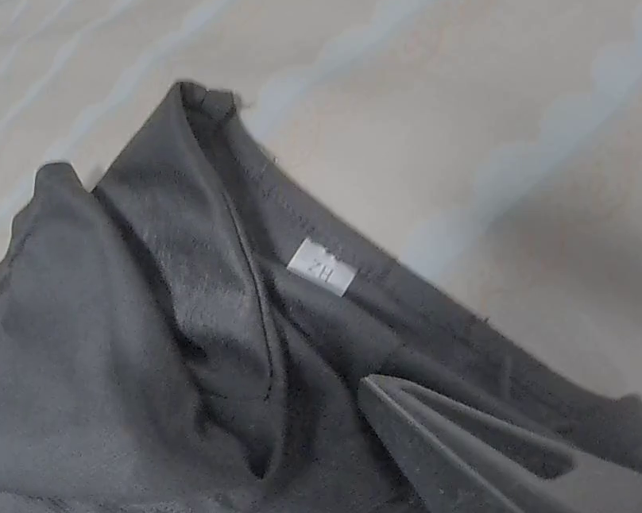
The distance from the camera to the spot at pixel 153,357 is 11.9 cm.
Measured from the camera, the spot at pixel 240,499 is 10.7 cm away.
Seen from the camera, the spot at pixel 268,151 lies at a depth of 14.9 cm.
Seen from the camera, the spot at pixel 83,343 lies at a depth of 12.4 cm.
